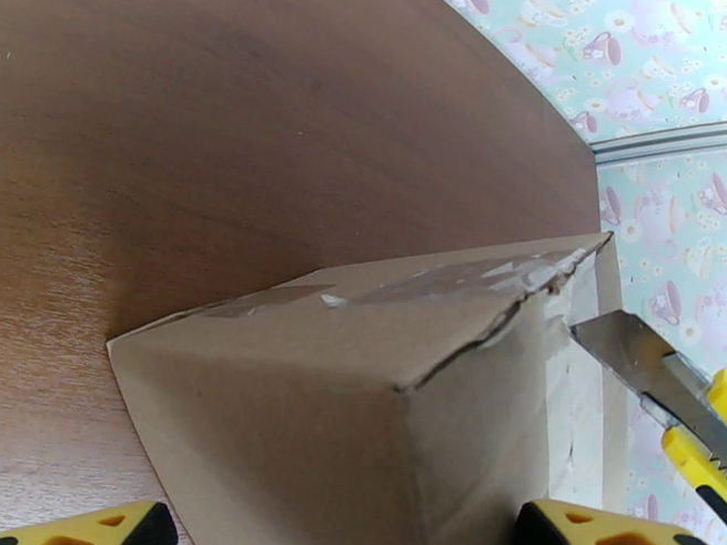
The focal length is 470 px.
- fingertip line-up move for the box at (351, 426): 0.2 cm left; 3.2 cm up.
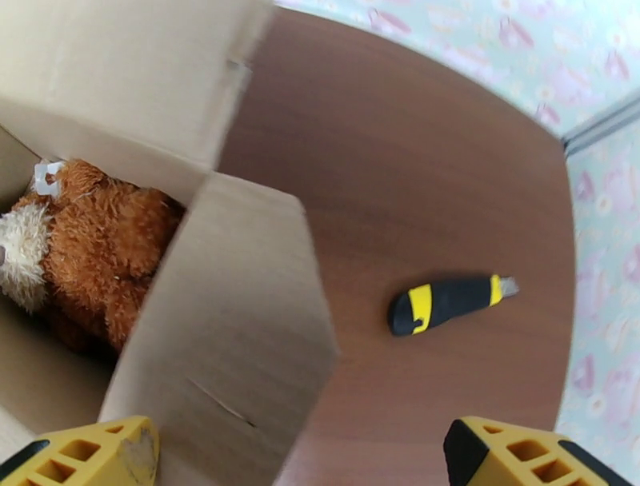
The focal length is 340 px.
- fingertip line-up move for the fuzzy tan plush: 13.7 cm left; 1.7 cm up.
